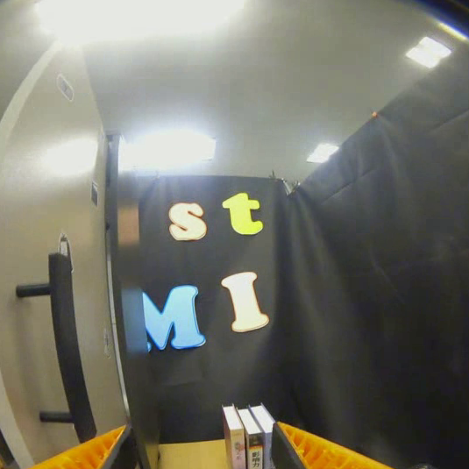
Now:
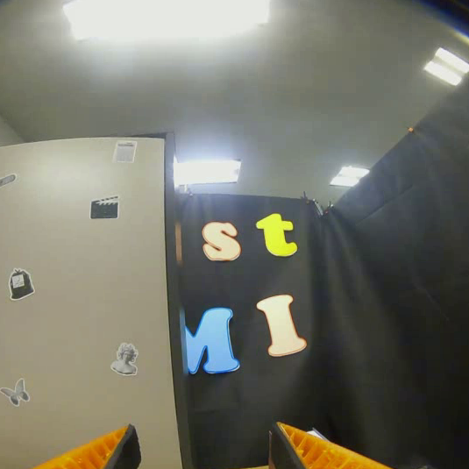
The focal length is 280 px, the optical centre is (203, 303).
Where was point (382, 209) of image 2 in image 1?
[344, 190]
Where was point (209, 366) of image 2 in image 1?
[176, 342]
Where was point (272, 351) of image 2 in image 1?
[235, 326]
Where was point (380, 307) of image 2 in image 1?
[339, 285]
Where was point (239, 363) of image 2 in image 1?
[205, 338]
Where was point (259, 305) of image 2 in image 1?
[224, 282]
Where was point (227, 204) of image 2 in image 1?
[194, 185]
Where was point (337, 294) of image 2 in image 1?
[300, 272]
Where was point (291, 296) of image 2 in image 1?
[255, 274]
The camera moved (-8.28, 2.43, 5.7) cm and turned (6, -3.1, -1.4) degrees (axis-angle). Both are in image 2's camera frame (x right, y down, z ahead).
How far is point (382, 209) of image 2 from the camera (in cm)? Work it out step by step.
In image 1: (344, 190)
Lens distortion: too large to triangulate
Estimated depth ≈ 85.3 cm
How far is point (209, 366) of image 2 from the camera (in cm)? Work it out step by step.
In image 1: (176, 342)
Lens distortion: too large to triangulate
Estimated depth ≈ 112.9 cm
